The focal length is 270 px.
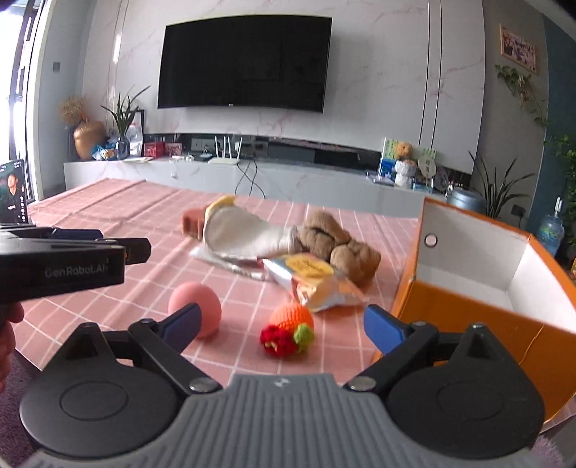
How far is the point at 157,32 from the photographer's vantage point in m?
1.492

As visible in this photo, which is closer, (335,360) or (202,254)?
(335,360)

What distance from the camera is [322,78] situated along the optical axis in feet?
4.794

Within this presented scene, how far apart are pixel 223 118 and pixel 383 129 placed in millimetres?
1123

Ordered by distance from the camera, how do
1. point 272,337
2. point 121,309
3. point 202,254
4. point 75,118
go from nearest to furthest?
point 272,337 < point 121,309 < point 202,254 < point 75,118

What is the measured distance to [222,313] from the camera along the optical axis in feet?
0.924

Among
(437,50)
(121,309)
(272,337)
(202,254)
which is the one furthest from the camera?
(437,50)

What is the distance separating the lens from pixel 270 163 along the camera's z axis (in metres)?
1.708

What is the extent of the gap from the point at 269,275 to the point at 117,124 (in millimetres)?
2077

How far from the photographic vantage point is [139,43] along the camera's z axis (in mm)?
1533

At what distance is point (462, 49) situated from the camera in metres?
1.238

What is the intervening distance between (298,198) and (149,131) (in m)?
1.353

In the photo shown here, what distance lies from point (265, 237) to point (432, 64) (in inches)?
73.93

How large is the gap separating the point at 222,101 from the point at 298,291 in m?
1.706

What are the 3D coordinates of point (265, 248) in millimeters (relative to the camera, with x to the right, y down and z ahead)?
(-26, 9, 383)

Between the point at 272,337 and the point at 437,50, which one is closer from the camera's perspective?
the point at 272,337

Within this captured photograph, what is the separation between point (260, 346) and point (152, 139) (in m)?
2.156

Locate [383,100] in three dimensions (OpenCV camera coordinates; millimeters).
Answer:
(666, -948, 1545)

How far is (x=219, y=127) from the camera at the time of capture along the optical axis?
1.787 metres

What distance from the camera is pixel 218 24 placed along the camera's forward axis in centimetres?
136.5

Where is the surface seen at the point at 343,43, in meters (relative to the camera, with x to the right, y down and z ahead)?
(0.403, -1.334, 1.415)

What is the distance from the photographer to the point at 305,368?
0.222 m

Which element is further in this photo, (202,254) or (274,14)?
(274,14)
